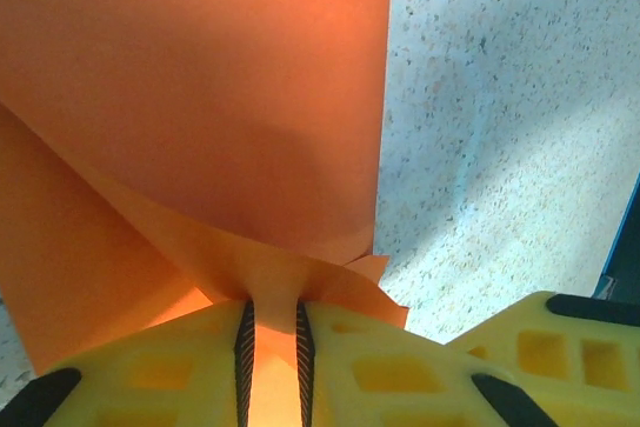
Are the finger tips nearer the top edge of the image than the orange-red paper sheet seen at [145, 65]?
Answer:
No.
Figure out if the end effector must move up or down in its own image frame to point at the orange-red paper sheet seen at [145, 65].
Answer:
Up.
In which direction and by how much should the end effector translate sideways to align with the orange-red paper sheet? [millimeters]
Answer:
Left: 22 mm.
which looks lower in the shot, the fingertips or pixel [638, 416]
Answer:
Pixel [638, 416].
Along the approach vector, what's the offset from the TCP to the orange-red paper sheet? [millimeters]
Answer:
6 mm.
